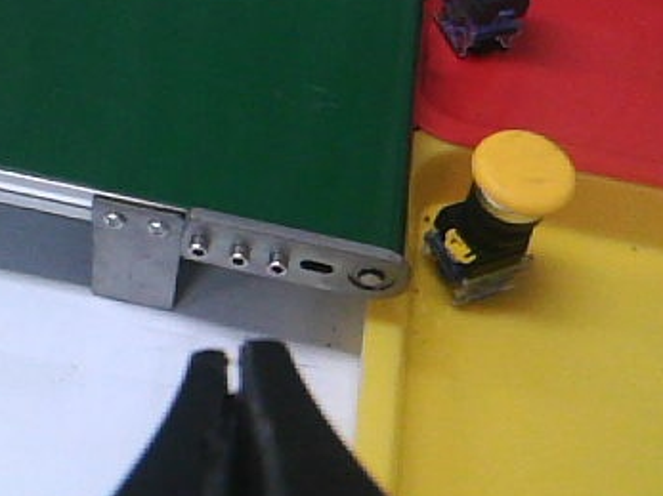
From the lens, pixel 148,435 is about 0.351 meters away.
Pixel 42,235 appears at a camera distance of 0.385 meters.
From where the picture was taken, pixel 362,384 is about 0.351 meters away.
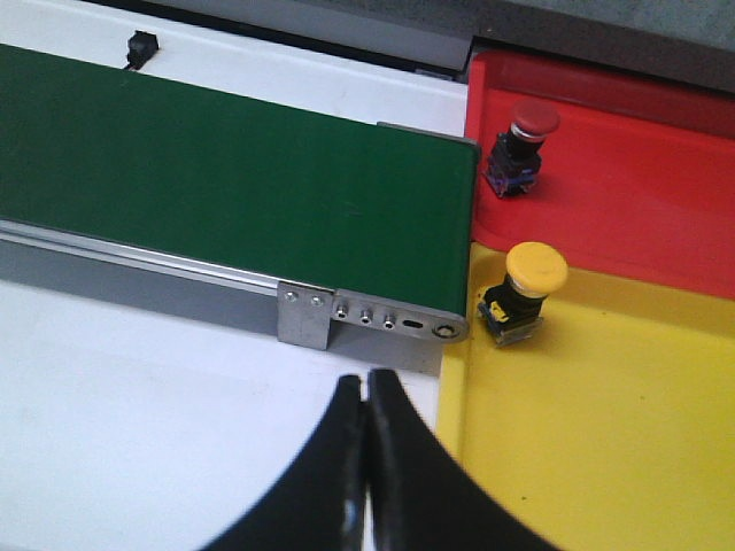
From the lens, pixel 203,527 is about 0.307 meters away.
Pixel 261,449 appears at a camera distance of 0.336 meters.
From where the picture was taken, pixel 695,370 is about 0.401 meters away.
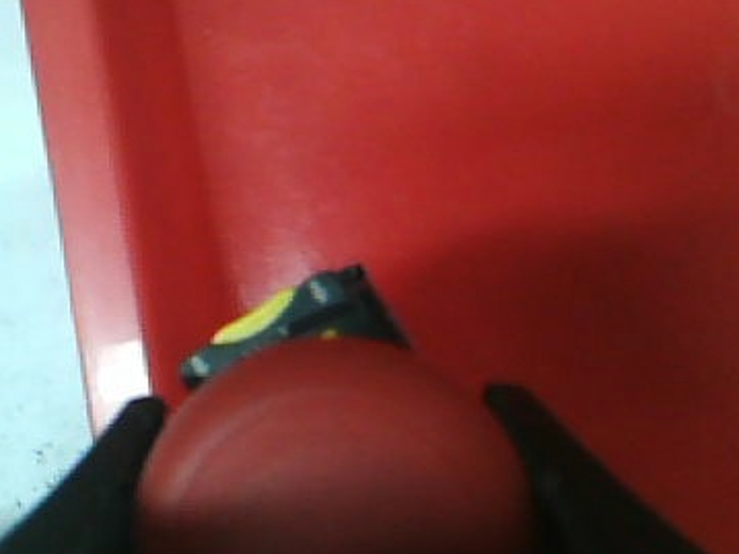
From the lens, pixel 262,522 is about 0.084 meters away.
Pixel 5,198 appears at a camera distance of 0.212 meters.
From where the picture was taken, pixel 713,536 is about 0.206 meters away.
